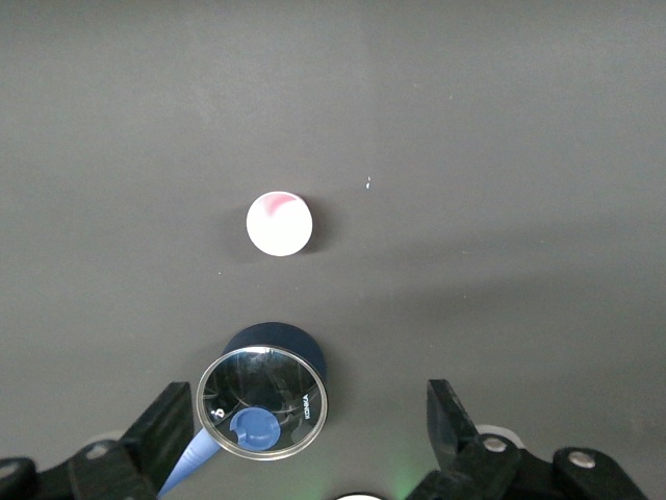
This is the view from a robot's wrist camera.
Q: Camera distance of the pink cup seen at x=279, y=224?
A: 47.8 centimetres
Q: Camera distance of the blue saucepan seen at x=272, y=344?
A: 51.3 centimetres
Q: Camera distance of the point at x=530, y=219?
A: 54.5 centimetres
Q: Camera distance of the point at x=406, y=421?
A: 62.7 centimetres
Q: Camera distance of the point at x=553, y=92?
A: 50.3 centimetres
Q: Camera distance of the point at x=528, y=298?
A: 57.4 centimetres
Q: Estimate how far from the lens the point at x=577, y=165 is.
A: 52.6 centimetres
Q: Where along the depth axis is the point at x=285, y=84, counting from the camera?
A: 50.4 centimetres
